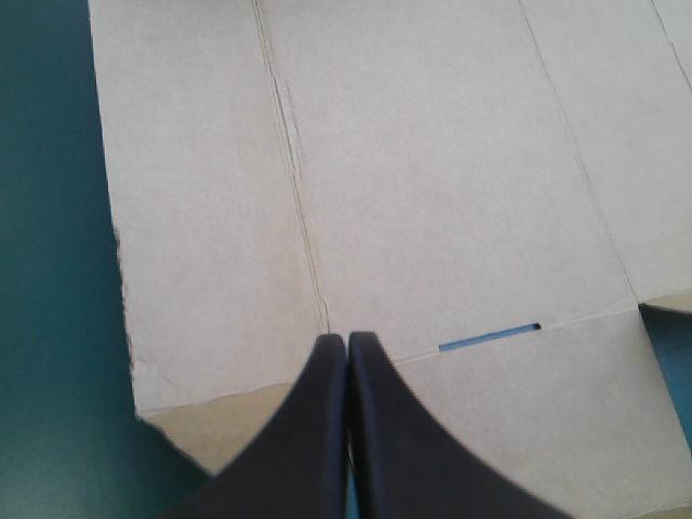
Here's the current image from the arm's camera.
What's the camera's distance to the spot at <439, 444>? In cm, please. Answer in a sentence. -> In this image, the depth of the spot at <439, 444> is roughly 7.4 cm.
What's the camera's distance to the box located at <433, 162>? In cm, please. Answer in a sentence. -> In this image, the depth of the box located at <433, 162> is roughly 33.0 cm.
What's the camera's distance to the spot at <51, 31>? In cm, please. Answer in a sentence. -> In this image, the depth of the spot at <51, 31> is roughly 33.4 cm.
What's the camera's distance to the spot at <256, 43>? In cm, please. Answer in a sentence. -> In this image, the depth of the spot at <256, 43> is roughly 34.5 cm.
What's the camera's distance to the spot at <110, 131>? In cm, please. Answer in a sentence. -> In this image, the depth of the spot at <110, 131> is roughly 31.7 cm.
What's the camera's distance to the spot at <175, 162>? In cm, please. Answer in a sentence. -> In this image, the depth of the spot at <175, 162> is roughly 31.5 cm.
